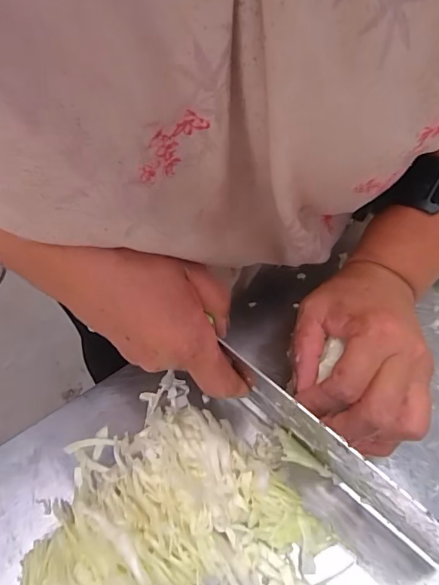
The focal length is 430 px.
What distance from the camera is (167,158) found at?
0.629 feet

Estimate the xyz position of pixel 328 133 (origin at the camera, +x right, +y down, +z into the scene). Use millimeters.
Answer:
(46, -67, 175)

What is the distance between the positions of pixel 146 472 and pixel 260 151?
20.6cm

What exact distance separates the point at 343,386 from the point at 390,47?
166mm

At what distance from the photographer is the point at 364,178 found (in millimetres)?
206

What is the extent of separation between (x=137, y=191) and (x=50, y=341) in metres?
1.09

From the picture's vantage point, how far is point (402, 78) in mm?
161

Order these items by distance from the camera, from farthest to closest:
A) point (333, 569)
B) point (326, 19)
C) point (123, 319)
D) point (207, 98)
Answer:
point (333, 569) → point (123, 319) → point (207, 98) → point (326, 19)

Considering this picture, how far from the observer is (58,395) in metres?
1.14

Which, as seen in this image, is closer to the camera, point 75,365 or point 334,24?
point 334,24

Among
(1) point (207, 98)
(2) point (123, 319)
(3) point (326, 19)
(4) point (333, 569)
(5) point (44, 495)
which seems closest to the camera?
(3) point (326, 19)

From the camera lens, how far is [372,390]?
9.30 inches

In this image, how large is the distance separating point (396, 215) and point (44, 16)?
0.23m

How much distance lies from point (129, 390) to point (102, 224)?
0.17 m

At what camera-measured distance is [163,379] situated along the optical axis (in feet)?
1.08

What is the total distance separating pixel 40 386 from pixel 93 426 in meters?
0.91

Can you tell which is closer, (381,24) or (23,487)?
(381,24)

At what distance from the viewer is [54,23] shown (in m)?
0.14

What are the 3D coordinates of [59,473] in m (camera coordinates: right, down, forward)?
(-0.105, 0.119, 0.296)

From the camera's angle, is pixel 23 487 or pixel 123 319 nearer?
pixel 123 319

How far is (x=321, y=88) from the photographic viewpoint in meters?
0.16

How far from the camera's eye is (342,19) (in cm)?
13.9

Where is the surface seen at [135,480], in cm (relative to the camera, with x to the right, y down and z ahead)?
(-5.2, 11.6, 27.5)
